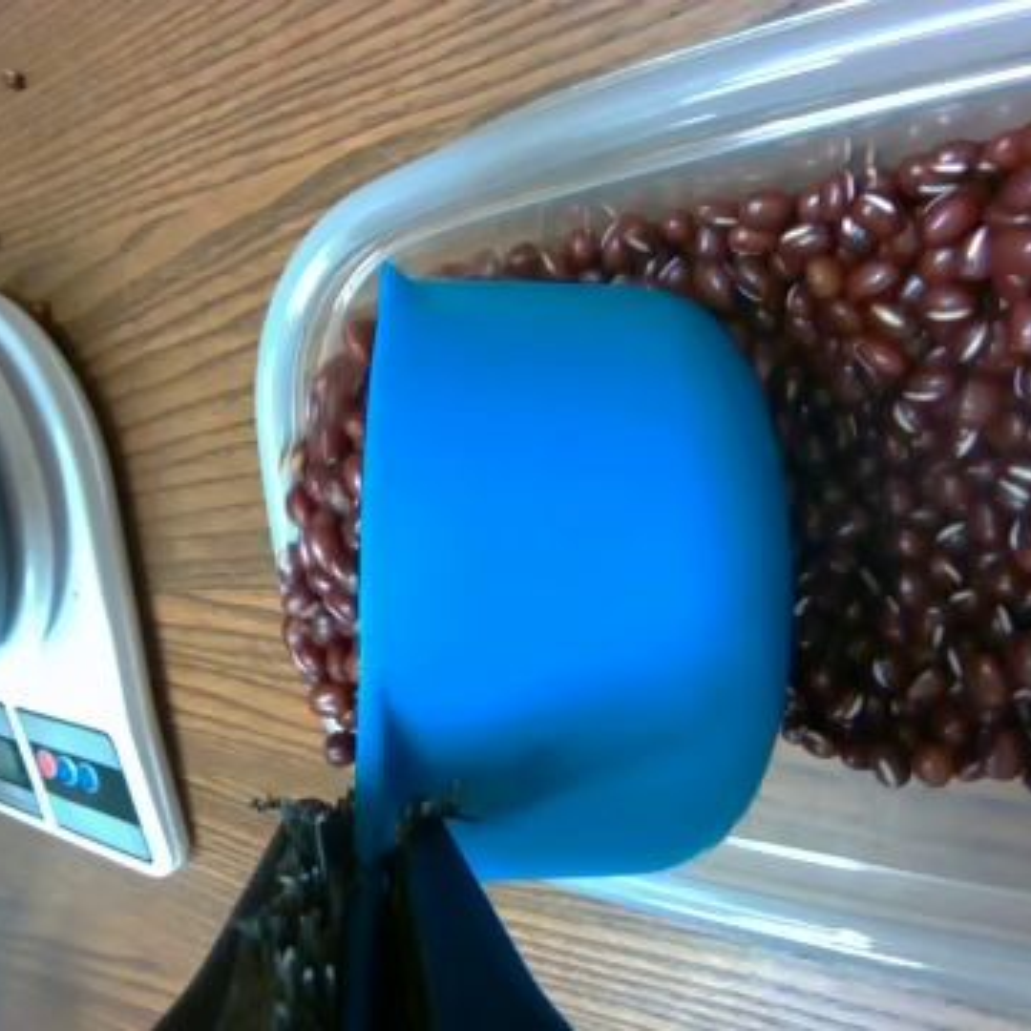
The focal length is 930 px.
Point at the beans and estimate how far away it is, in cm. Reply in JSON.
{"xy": [1029, 431], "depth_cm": 12.1}
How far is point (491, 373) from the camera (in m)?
0.109
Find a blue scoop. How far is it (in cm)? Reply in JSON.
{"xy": [568, 574], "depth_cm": 10.3}
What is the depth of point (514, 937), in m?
0.255
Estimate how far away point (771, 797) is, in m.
0.200
